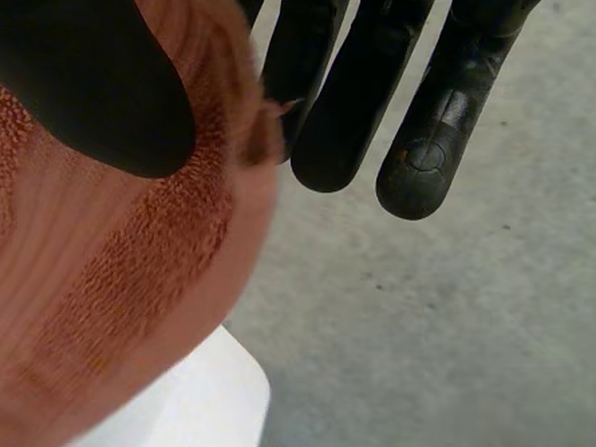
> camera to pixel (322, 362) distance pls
Close to 77.3 cm.
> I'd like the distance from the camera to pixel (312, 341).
Depth: 76.6 cm.
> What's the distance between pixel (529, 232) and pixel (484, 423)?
28.2 cm or so.
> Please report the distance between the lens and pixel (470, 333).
74.0 cm or so.
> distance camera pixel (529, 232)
Maybe 69.6 cm.
